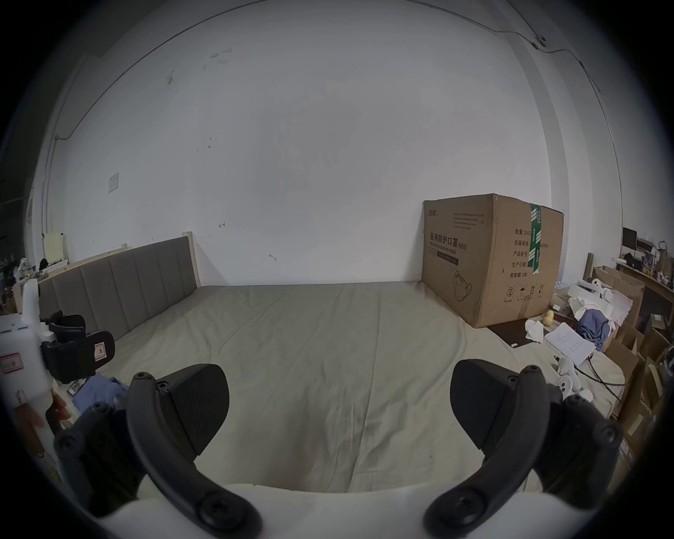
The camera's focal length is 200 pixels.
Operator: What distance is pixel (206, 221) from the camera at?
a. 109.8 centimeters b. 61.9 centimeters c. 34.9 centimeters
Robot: a
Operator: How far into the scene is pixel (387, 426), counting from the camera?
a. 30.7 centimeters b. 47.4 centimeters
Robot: a
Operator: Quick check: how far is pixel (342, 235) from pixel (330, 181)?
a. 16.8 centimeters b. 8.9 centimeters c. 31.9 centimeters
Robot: c
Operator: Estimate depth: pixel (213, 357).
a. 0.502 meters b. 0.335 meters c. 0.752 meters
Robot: a
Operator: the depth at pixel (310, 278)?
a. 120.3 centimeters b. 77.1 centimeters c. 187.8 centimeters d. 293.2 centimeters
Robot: a
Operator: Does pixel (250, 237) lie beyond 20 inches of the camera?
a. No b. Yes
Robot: b
